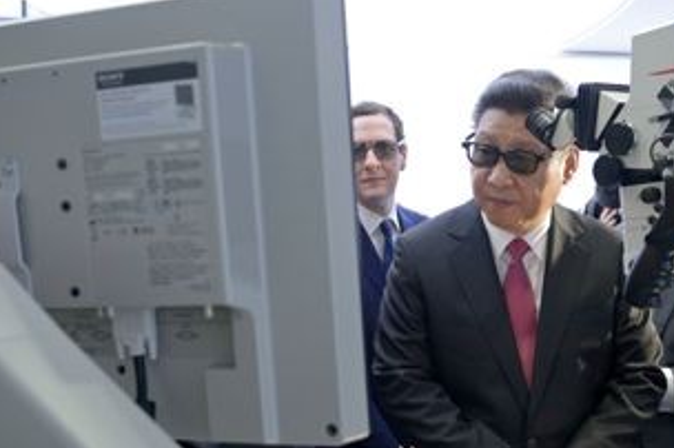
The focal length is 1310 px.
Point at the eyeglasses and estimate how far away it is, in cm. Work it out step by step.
Position in the image: (508, 156)
Edges: (464, 149), (544, 160)
Apparent size = √((544 − 464)² + (160 − 149)²) = 81 px
True size ≈ 13.8 cm
Depth = focal length × true size ÷ apparent size = 1310 × 13.8 ÷ 81 = 223.2 cm
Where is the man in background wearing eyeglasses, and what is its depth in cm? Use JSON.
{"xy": [515, 389], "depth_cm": 229.0}
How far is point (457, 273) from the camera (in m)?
2.321
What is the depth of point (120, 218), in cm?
133.7
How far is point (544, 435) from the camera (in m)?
2.301
